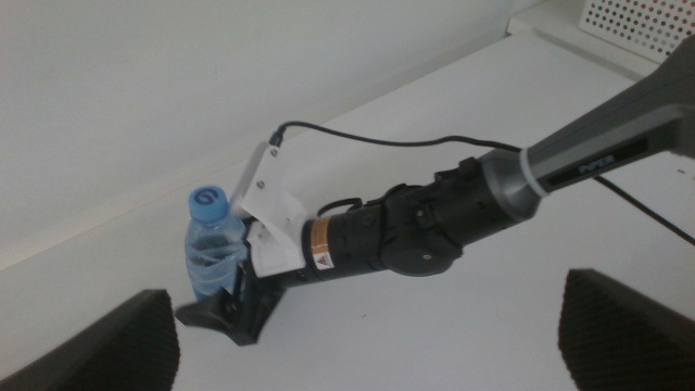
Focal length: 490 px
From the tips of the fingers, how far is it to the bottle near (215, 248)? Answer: 34.1 cm.
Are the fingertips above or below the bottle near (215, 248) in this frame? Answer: Below.
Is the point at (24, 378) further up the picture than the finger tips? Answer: No.
